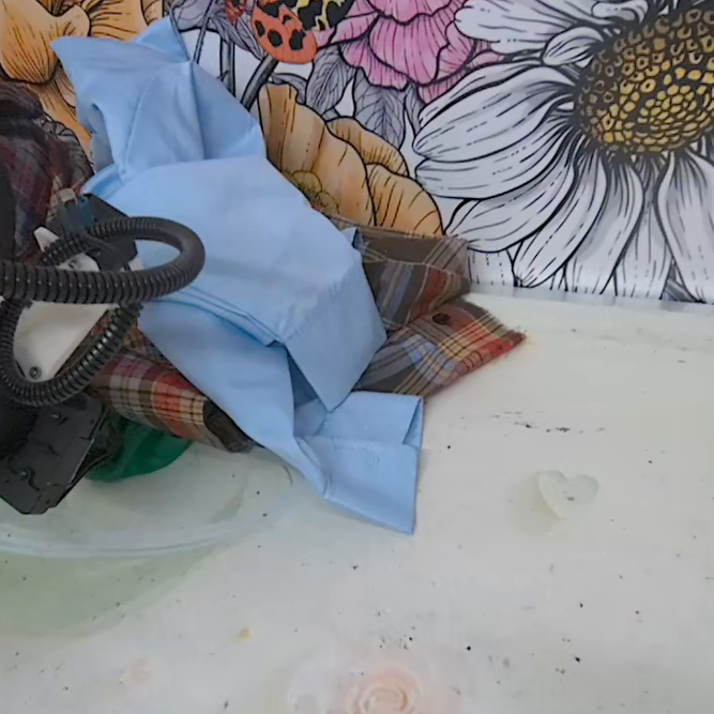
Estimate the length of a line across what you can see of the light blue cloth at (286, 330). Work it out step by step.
Real span ≈ 38.5 cm
Opposite edges: (57, 54), (416, 486)
Span in pixels = √((416 − 57)² + (486 − 54)²) = 562 px
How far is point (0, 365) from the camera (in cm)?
33.0
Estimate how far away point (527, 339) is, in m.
0.51
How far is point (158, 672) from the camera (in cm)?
38.5
